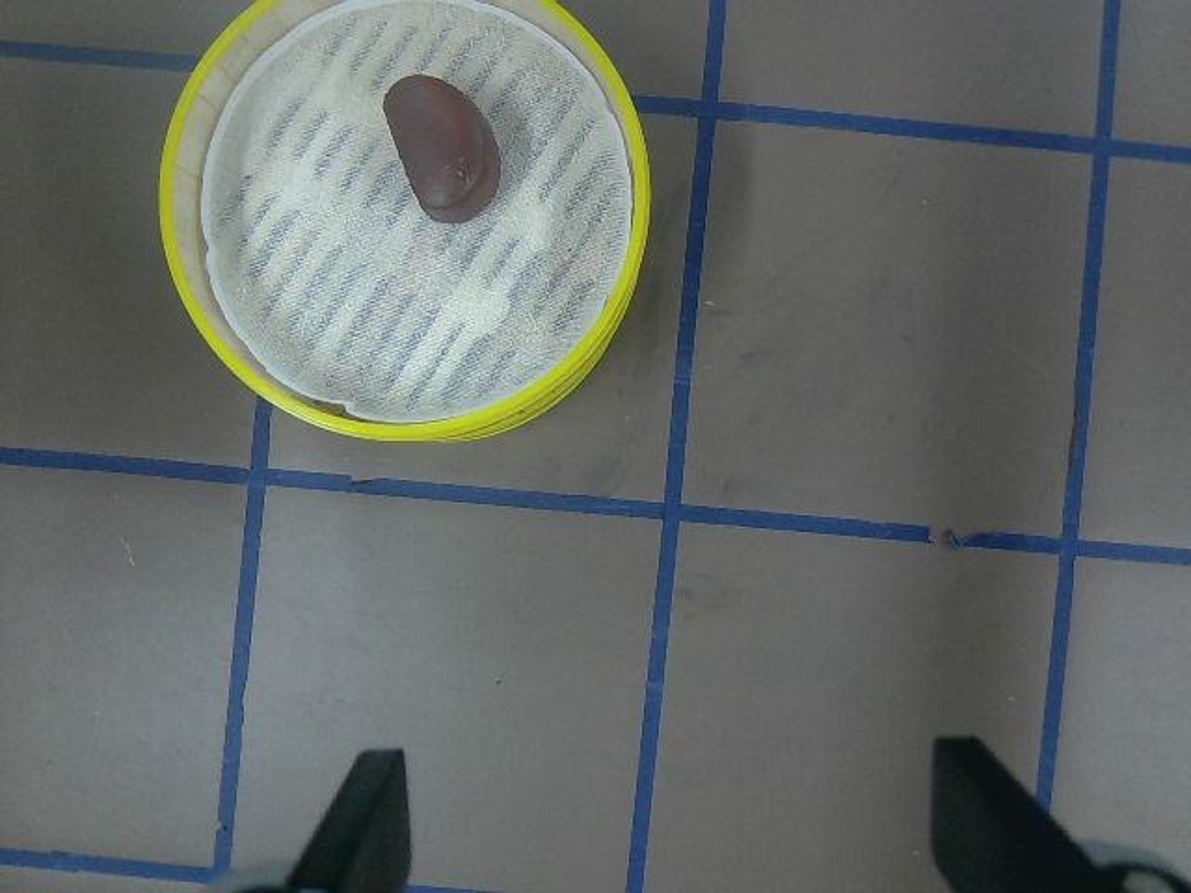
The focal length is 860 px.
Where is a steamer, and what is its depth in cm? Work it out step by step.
Pixel: (374, 317)
Endpoints: (160, 221), (648, 221)
Size in the image = 648 - 160 = 488 px
Real size ≈ 21.9 cm
Distance = focal length * real size / size in the image = 860 * 21.9 / 488 = 38.6 cm
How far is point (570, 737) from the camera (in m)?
0.505
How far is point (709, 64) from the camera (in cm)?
50.3
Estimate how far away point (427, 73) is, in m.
0.418
